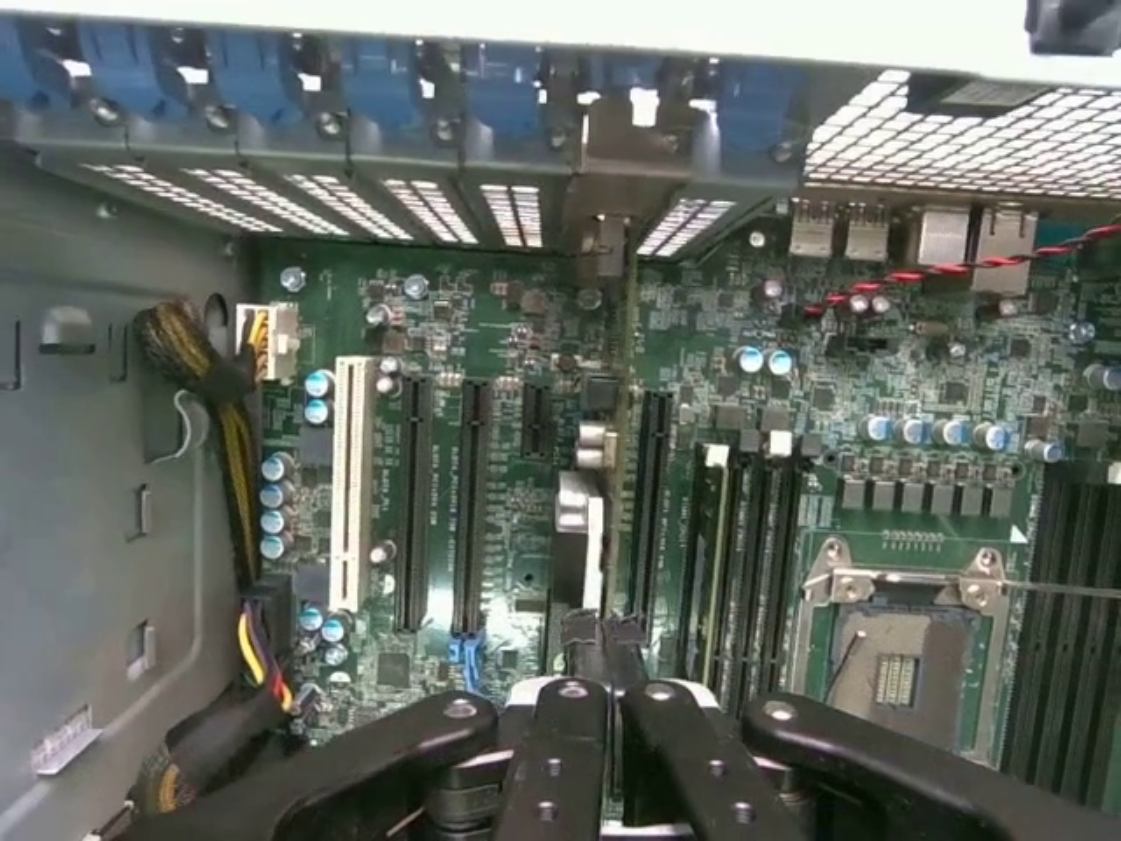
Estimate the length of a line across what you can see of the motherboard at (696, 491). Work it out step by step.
True size ≈ 27.2 cm
Edge pixels: (261, 491), (1050, 491)
Apparent size = 1050 - 261 = 789 px
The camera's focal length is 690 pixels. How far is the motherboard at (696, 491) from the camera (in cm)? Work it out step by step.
Depth = focal length × true size / apparent size = 690 × 27.2 / 789 = 23.8 cm
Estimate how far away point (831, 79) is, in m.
0.105
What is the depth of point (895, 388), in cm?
23.6
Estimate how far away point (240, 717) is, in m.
0.189
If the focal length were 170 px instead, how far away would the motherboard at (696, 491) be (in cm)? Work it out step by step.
Depth = focal length × true size / apparent size = 170 × 27.2 / 789 = 5.9 cm
